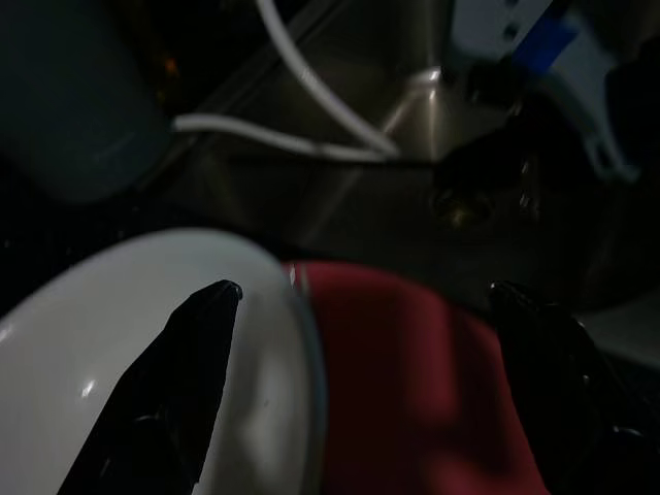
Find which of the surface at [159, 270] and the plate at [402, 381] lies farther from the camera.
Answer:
Looks like the surface at [159, 270].
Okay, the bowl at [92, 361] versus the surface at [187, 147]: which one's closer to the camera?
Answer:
It looks like the bowl at [92, 361] is nearer.
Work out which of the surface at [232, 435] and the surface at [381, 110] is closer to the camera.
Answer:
I'd say the surface at [232, 435].
